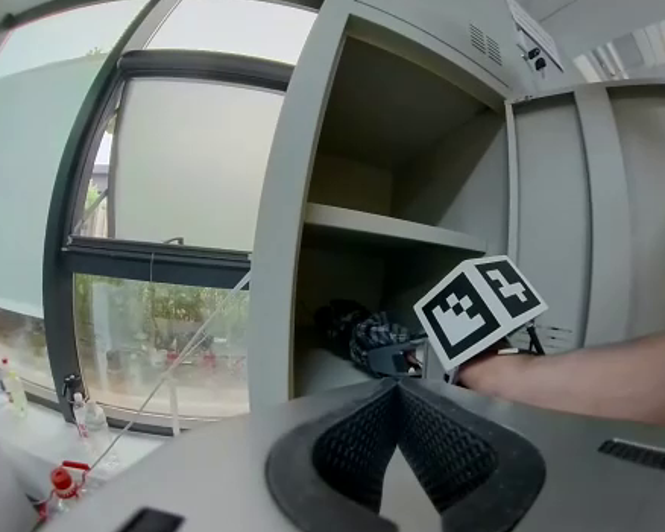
(1) Distance from pixel column 482, row 356 to pixel column 349, row 60? I need it in cm. Leave out the unit.
Solution: 37.4
(2) Between pixel column 475, row 321 and pixel column 284, row 172, which is nearer the lens?
Solution: pixel column 475, row 321
(3) Depth to pixel column 527, row 193, please. I need it in cm. Leave out the unit.
Solution: 22.1
(4) Estimate how far from the lens pixel column 322, row 212 is. I need it in cm. Leave out the unit.
Solution: 23.1
(5) Looking at this photo, what's the depth of pixel column 201, row 152? I need it in cm. Leave out the unit.
Solution: 87.3
(6) How much is the distance from pixel column 322, row 212 to pixel column 475, row 321? I need it in cm. Leave out the unit.
Solution: 17.2
(7) Can you tell how far pixel column 349, row 60 is from the camera? I need it in cm. Leave out the unit.
Solution: 25.0
(8) Please report the distance between the lens and pixel column 482, row 356. I need it in cm. Leave out the unit.
Solution: 14.0
